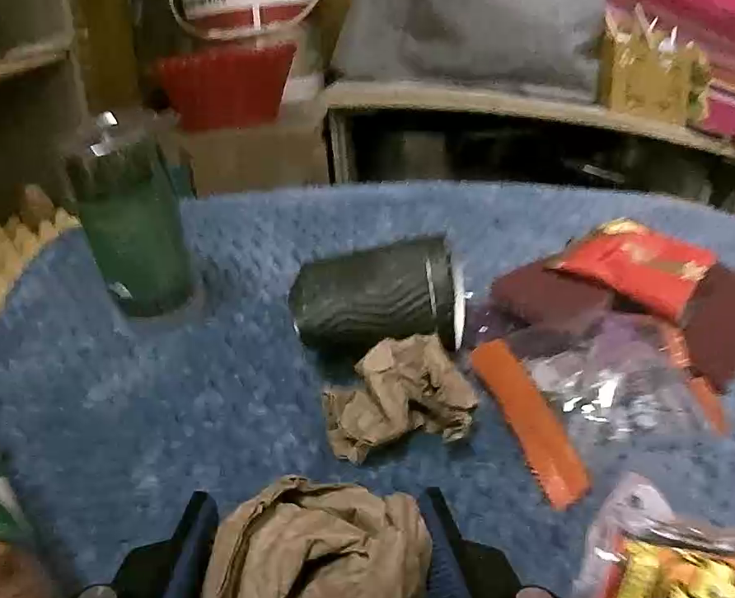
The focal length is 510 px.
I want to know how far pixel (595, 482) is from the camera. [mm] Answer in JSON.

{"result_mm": 187}

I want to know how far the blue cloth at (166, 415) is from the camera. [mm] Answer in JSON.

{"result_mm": 224}

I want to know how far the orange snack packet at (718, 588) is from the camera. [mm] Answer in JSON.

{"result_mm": 113}

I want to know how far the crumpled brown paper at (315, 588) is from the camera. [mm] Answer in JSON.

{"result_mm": 88}

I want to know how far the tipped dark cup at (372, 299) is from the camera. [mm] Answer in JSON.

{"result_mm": 220}

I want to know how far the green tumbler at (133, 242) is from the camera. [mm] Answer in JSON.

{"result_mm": 247}

